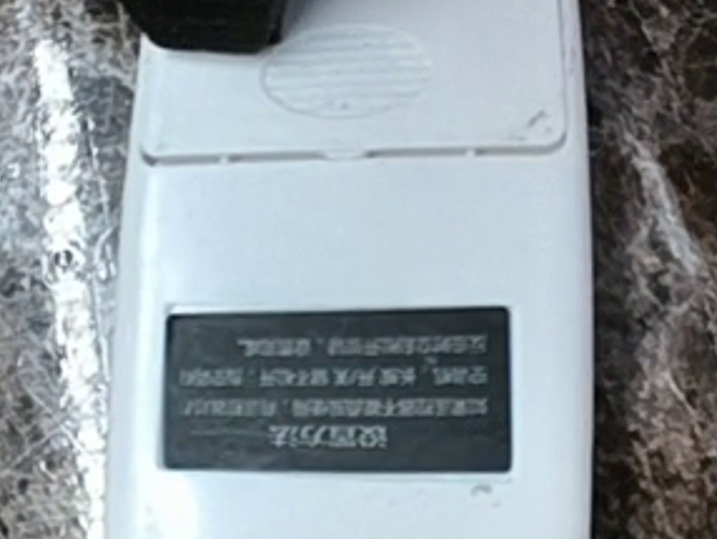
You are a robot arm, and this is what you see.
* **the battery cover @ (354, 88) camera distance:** 9.5 centimetres
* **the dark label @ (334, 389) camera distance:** 8.8 centimetres
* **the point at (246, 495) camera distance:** 8.7 centimetres
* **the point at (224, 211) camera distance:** 9.4 centimetres
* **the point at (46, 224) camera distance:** 11.4 centimetres
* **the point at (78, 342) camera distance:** 11.1 centimetres
